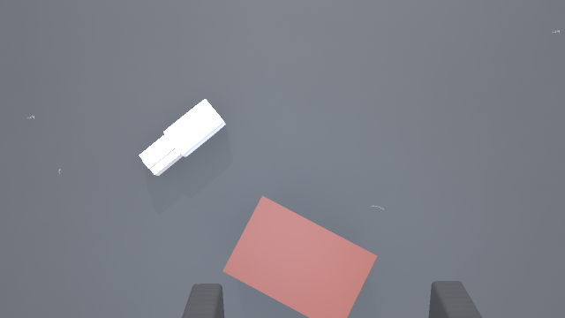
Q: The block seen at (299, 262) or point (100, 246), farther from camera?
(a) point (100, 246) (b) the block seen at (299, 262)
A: a
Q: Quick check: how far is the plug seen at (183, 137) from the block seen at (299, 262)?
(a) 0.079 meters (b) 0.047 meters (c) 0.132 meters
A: a
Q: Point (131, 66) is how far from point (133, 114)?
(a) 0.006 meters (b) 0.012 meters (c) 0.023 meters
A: c
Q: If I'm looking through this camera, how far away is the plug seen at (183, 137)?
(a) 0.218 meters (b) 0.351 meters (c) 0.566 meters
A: a
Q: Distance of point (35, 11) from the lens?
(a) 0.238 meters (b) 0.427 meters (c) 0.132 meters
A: a
